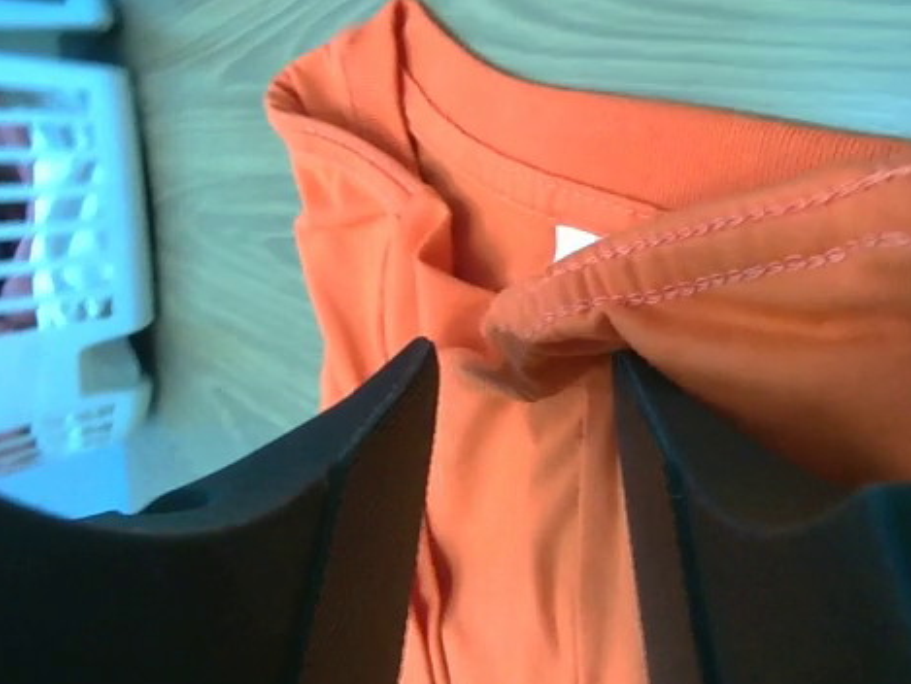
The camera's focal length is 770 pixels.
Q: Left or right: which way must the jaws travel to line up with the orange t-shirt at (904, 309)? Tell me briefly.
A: Right, judging by the image.
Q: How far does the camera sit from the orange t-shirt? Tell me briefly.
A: 0.099 m, roughly.
